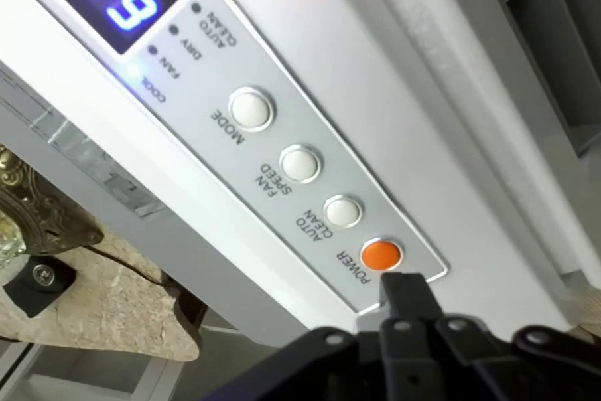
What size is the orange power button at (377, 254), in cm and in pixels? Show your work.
Physical size ~ 1.7 cm
Opposite edges: (361, 250), (401, 260)
Size in the image = sqrt((401 - 361)**2 + (260 - 250)**2) = 41 px
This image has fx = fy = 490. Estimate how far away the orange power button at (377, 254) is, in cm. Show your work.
Depth = focal length * physical size / size in the image = 490 * 1.7 / 41 = 20.3 cm
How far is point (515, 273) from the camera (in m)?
0.203
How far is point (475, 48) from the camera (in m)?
0.150
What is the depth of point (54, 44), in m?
0.155
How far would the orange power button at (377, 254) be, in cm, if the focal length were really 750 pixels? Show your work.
Depth = focal length * physical size / size in the image = 750 * 1.7 / 41 = 31.1 cm
